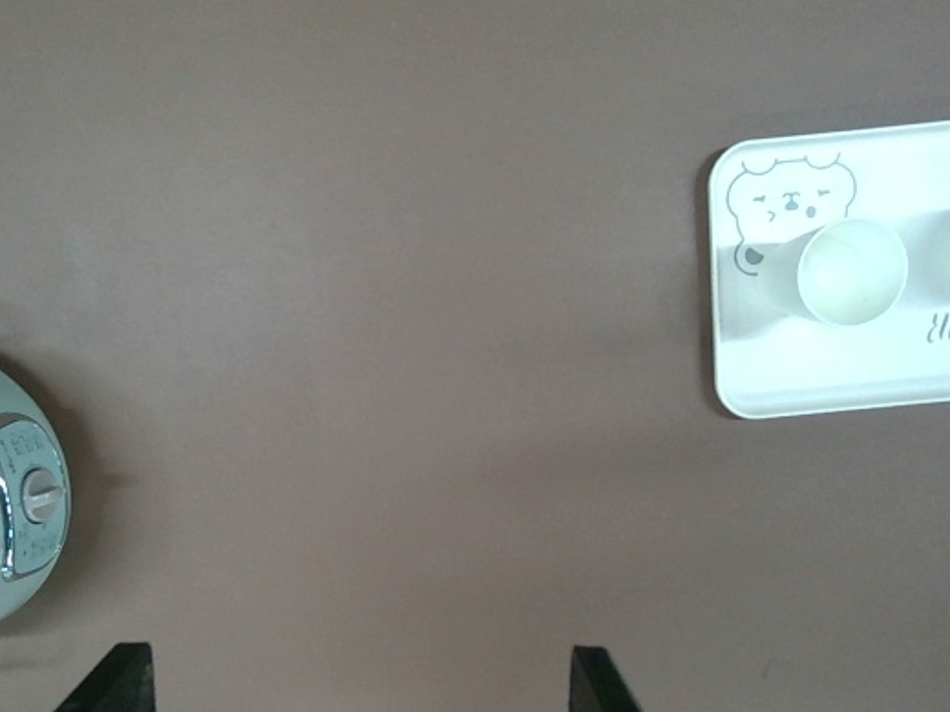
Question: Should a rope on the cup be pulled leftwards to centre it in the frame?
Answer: yes

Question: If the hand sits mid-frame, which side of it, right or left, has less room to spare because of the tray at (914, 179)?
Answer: right

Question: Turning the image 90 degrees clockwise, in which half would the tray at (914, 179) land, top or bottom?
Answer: bottom

